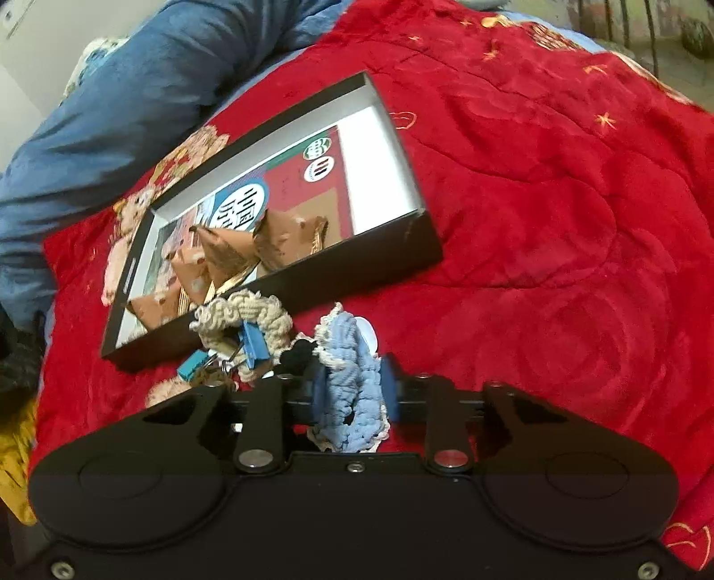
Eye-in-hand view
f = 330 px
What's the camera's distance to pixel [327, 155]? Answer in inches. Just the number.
11

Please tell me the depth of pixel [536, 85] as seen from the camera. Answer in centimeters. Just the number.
22

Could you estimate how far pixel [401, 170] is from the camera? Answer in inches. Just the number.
9

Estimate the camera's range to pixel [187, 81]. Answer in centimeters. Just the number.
53

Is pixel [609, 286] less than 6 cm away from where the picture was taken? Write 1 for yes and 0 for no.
0

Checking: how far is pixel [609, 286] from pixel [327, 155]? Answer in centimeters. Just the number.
24

